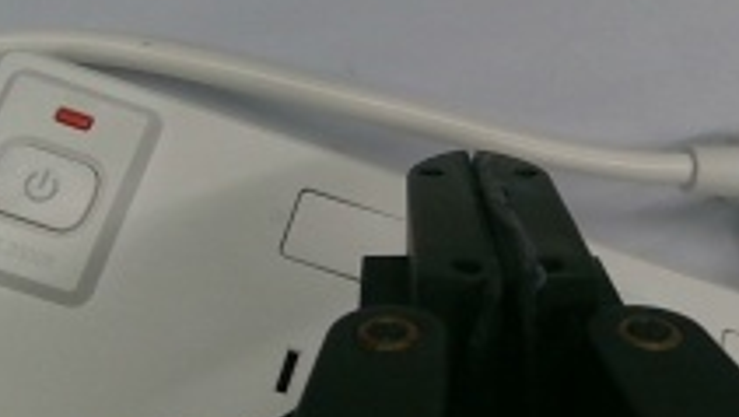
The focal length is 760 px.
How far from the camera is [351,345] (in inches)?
2.86

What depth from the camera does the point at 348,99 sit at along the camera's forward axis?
16.3 centimetres

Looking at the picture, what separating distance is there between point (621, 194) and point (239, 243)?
9.3 centimetres

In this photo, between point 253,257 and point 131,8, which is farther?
point 131,8

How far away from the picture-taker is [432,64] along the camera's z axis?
184 millimetres

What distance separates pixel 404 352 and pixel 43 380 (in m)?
0.09

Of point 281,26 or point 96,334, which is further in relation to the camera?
point 281,26

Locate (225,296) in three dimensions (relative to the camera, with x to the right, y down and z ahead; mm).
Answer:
(-26, 16, 140)

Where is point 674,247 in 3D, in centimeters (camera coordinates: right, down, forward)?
(7.4, 0.9, 17.9)

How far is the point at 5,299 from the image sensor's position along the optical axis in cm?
13.6

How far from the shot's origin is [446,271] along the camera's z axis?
0.08 meters

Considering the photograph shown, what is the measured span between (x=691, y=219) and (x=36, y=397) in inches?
5.77

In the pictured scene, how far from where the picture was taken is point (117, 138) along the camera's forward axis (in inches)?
5.67

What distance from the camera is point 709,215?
0.18 meters

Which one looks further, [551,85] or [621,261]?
[551,85]

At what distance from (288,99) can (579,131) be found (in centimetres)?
7.1

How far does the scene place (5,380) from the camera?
13.3 centimetres

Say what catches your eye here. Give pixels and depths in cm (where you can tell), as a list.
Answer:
- switch (40, 187): 14.0 cm
- cord (257, 82)
